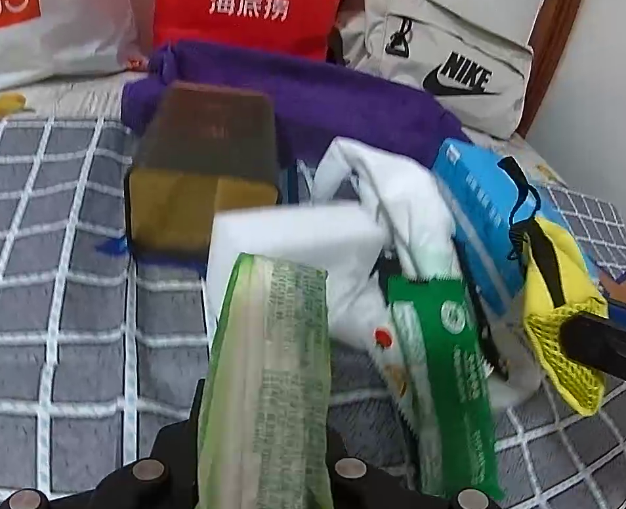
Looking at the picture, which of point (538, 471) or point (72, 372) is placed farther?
point (538, 471)

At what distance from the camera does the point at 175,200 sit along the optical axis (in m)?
0.196

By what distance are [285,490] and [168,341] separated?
0.138 m

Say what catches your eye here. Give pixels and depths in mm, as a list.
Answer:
- dark gold-fronted box (207, 175): 188 mm
- green tissue pack (266, 405): 69 mm
- white cloth (403, 208): 233 mm
- flat green packet (443, 359): 183 mm

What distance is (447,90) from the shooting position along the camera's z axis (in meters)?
0.524

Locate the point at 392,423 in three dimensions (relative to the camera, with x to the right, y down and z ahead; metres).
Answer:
(0.041, 0.081, 0.182)

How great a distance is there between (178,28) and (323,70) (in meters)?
0.189

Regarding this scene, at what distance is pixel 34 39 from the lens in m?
0.297

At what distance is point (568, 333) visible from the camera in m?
0.131

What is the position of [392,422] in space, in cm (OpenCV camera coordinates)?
(4.1, 8.0, 18.3)

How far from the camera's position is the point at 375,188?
0.241 m

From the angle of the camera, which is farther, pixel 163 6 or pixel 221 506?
pixel 163 6

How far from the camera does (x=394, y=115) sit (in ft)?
1.573

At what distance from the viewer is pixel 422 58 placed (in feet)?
1.633

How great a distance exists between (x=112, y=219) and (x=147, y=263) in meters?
0.044

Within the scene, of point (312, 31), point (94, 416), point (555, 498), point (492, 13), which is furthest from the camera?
point (492, 13)

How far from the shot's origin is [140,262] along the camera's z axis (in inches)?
8.42

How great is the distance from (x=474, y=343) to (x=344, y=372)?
0.068 meters
